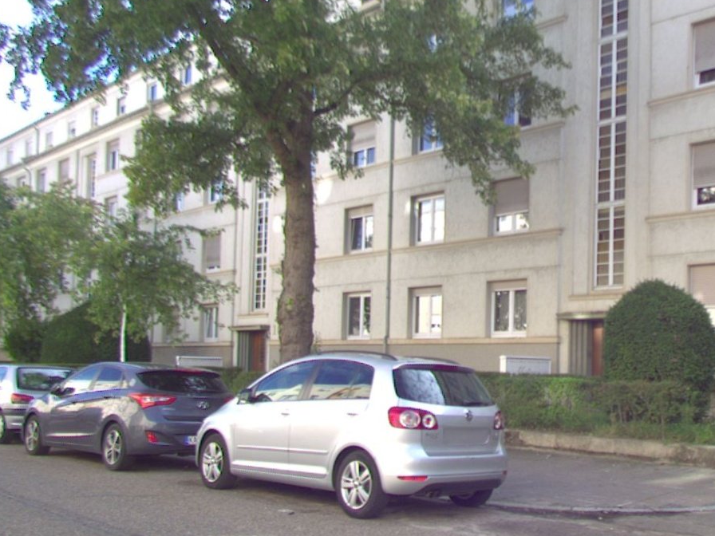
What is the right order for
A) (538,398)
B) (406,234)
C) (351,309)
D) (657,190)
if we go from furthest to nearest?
(351,309), (406,234), (657,190), (538,398)

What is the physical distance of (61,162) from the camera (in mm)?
52343

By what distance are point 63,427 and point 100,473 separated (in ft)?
6.07

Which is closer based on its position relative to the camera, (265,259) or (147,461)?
(147,461)

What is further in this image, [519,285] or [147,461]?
[519,285]

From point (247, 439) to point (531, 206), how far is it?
51.2 feet

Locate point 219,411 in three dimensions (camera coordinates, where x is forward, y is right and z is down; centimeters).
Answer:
(948, -156, 161)

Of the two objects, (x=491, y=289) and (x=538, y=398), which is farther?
(x=491, y=289)

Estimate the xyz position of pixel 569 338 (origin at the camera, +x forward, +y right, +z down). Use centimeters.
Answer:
(2150, 587, 187)

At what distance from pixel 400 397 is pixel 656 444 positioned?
5686 millimetres

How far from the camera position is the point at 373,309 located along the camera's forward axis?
3207 centimetres

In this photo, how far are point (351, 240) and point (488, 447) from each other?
22467mm

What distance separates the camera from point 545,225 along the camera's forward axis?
22356 mm

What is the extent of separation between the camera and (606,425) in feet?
41.1

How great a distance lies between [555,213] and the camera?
22181 millimetres

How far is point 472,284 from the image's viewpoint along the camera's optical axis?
2444 cm

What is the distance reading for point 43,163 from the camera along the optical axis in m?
54.2

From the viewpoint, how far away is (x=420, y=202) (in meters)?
27.6

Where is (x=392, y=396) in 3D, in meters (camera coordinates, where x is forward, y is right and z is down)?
(7.47, 0.33, 1.16)

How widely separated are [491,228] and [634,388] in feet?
42.4

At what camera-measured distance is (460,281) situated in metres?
24.8

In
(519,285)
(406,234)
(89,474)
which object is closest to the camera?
(89,474)

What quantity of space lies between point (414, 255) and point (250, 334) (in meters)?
11.0
